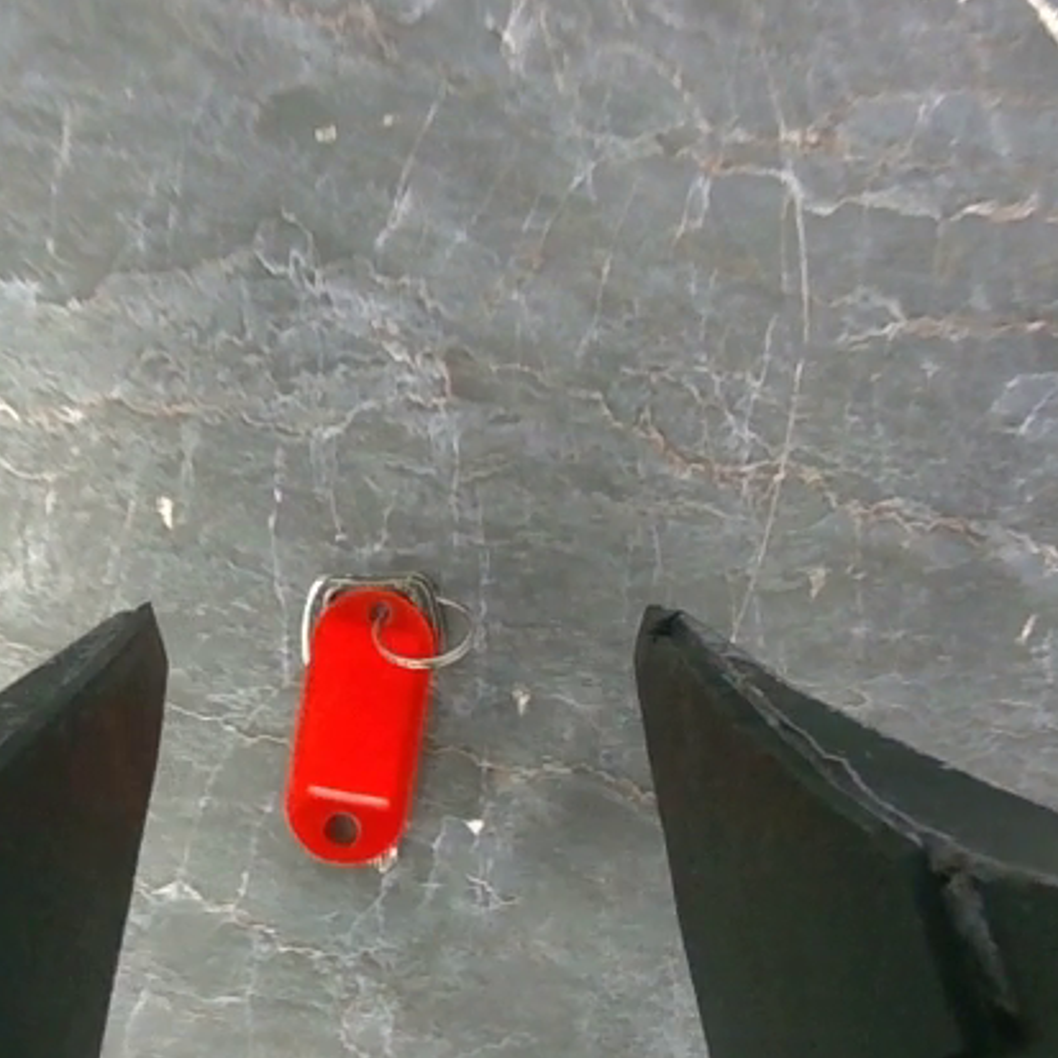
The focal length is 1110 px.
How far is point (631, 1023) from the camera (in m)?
0.198
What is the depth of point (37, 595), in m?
0.201
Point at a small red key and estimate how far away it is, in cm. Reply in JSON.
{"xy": [362, 721], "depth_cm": 19.3}
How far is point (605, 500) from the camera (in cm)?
20.1
